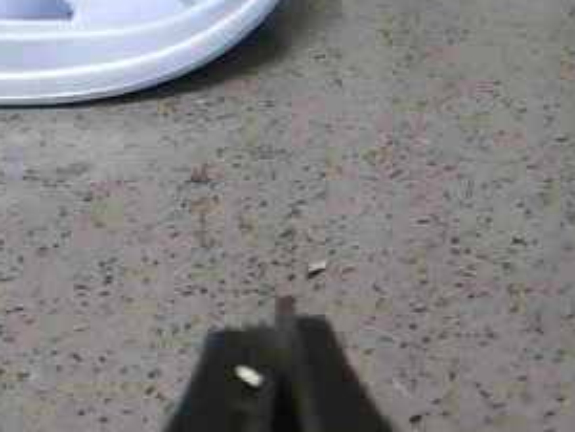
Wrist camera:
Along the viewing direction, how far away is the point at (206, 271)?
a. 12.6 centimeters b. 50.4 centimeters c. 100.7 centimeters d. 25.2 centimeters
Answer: d
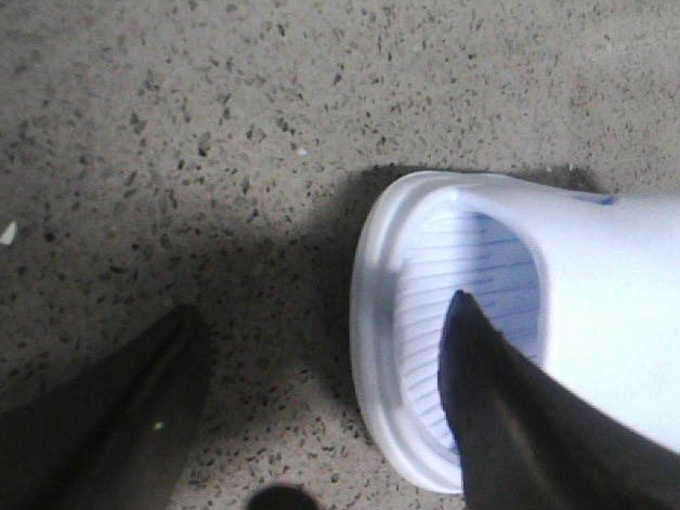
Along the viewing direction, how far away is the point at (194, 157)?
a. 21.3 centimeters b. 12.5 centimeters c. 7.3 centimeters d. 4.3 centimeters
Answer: b
